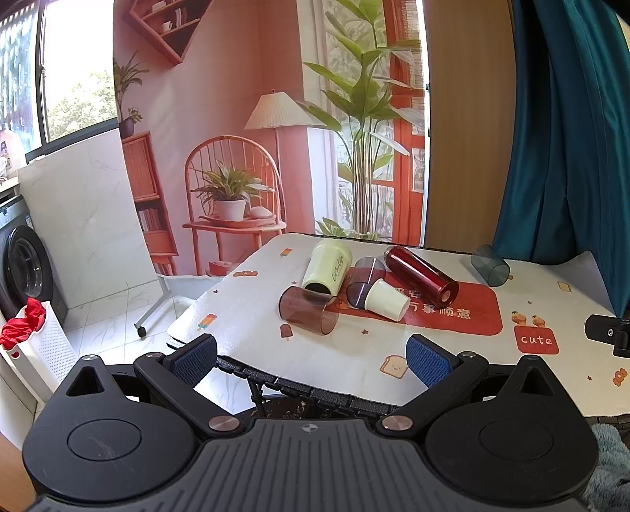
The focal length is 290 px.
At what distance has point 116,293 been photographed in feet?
5.135

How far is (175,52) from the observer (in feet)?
2.565

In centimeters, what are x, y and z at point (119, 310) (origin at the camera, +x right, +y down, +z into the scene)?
(-108.2, 25.1, 140.3)

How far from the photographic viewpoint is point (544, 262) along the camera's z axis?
0.621m

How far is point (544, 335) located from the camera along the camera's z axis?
0.413 meters

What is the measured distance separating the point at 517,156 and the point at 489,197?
16.8 cm

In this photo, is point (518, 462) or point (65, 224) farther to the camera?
point (65, 224)

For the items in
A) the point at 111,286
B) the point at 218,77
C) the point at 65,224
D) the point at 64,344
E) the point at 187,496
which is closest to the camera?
the point at 187,496

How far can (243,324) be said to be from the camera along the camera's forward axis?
0.535m

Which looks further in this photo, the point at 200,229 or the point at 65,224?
the point at 65,224

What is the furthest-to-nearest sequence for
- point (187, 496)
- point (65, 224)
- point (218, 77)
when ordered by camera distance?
1. point (65, 224)
2. point (218, 77)
3. point (187, 496)

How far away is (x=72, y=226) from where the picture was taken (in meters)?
1.304

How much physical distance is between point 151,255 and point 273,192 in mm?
725

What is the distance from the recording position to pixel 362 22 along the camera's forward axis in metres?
0.651

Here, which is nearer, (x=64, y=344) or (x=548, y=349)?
(x=548, y=349)

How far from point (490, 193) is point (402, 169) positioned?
29.9cm

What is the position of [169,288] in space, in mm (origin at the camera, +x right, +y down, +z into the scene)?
(-719, 109, 1378)

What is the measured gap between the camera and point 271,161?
37.62 inches

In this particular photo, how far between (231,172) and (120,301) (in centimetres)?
111.7

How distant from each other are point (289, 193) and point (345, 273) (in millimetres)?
507

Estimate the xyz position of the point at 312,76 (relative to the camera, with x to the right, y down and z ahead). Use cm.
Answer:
(0.5, -59.2, 77.6)

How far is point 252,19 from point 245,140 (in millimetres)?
447

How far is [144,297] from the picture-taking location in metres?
1.513
